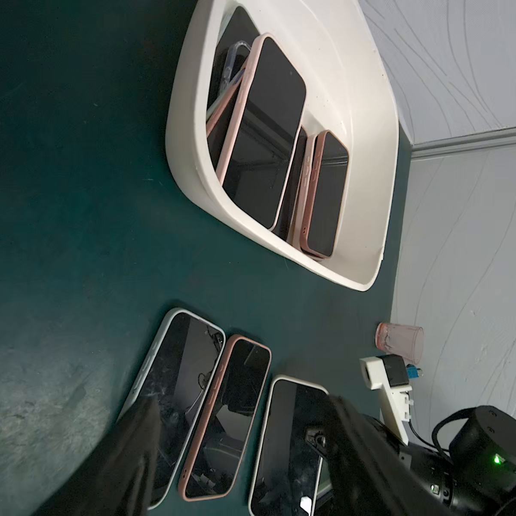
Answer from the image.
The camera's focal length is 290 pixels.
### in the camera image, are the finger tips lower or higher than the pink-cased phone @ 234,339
lower

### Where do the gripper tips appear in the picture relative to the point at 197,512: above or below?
above

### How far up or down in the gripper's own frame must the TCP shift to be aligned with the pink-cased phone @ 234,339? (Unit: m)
0.126 down

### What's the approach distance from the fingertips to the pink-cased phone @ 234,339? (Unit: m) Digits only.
0.168

